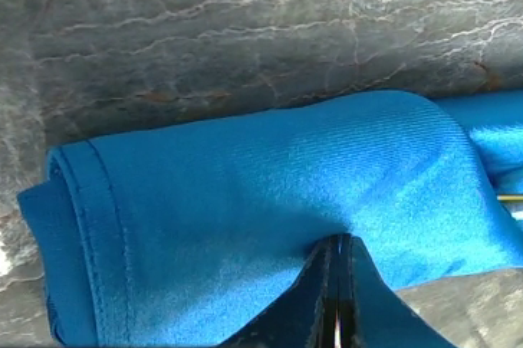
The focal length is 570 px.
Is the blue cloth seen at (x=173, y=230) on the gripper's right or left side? Left.
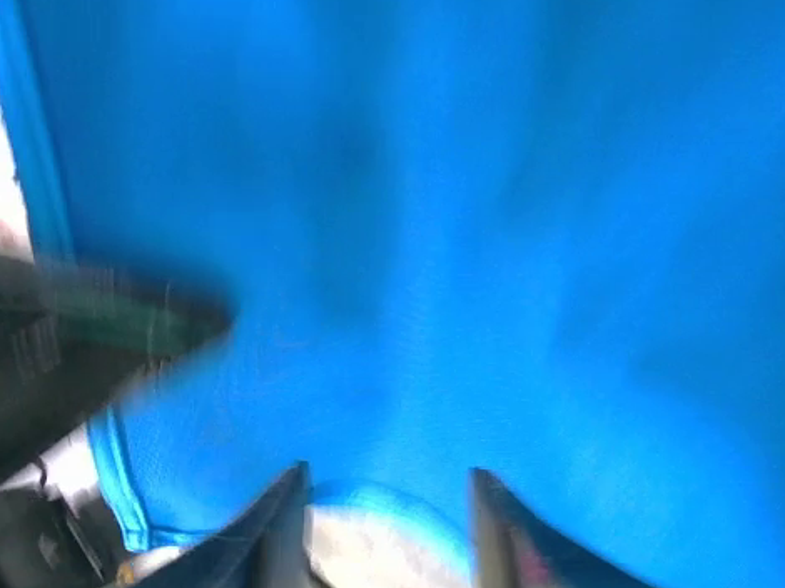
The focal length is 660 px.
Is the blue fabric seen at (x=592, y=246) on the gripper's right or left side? Right.
